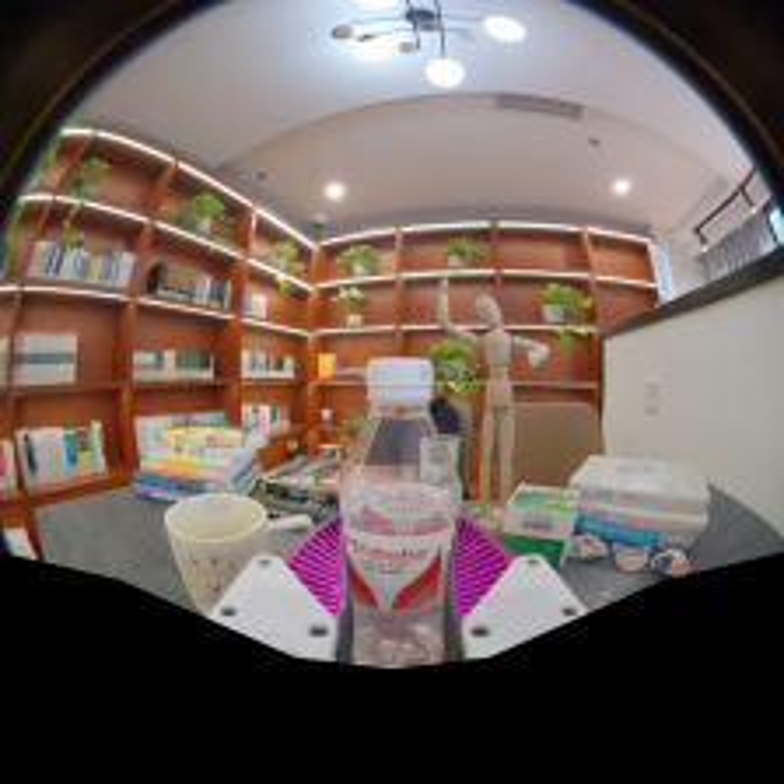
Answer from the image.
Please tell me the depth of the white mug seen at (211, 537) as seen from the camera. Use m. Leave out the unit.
0.217
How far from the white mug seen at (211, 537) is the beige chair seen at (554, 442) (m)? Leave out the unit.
0.991
